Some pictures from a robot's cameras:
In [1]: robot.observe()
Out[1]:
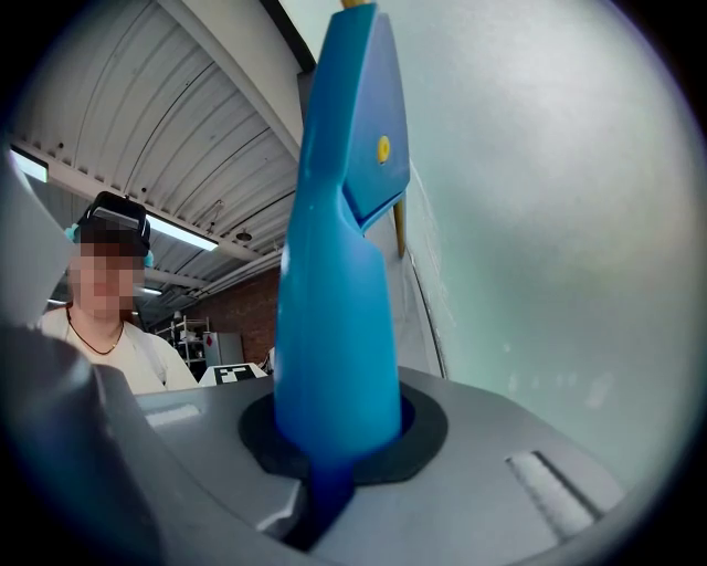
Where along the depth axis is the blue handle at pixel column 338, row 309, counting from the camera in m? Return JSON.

{"result_m": 0.05}

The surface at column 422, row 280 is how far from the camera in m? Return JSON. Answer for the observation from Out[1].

{"result_m": 0.20}

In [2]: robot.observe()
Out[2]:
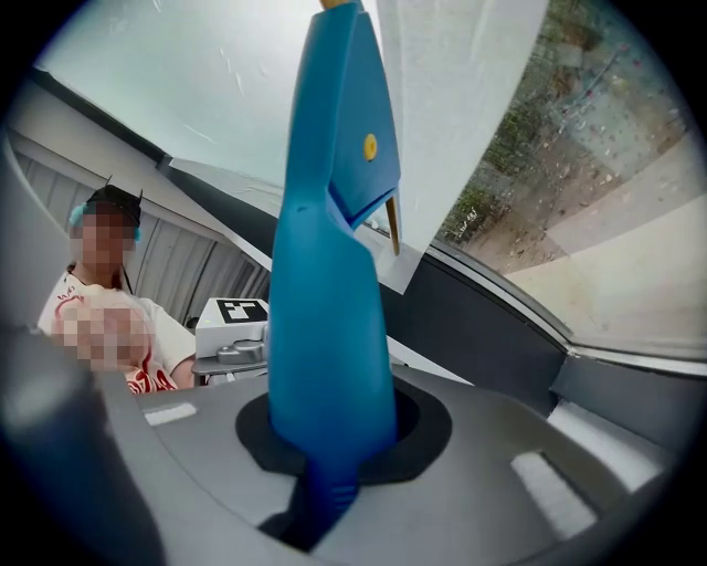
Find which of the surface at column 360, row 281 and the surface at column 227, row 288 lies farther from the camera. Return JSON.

{"result": "surface at column 227, row 288"}

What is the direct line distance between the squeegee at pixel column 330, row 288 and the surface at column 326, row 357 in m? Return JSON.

{"result_m": 0.02}

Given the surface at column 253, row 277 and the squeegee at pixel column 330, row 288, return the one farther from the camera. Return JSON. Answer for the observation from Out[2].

{"result": "surface at column 253, row 277"}

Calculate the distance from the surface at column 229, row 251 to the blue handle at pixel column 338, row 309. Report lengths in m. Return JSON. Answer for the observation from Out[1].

{"result_m": 2.93}

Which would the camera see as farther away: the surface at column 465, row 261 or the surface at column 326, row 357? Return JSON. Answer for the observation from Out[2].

{"result": "surface at column 465, row 261"}

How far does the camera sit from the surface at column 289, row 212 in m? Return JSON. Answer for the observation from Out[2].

{"result_m": 0.06}

